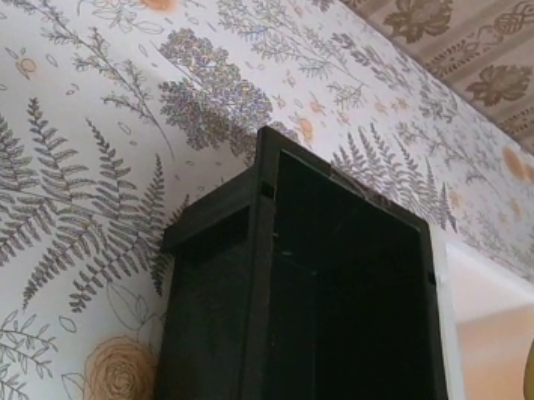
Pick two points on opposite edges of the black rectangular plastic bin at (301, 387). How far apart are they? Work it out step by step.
Physical size ≈ 13.0 cm
Edges: (167, 317), (436, 317)
Size in the image = 436 − 167 = 269 px
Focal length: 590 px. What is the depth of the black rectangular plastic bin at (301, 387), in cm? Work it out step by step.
Depth = focal length × physical size ÷ size in the image = 590 × 13.0 ÷ 269 = 28.5 cm
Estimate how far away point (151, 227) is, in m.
0.30
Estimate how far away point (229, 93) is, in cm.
38.5
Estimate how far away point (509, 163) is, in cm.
63.3
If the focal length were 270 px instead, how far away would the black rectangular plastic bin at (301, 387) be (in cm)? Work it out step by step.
Depth = focal length × physical size ÷ size in the image = 270 × 13.0 ÷ 269 = 13.0 cm
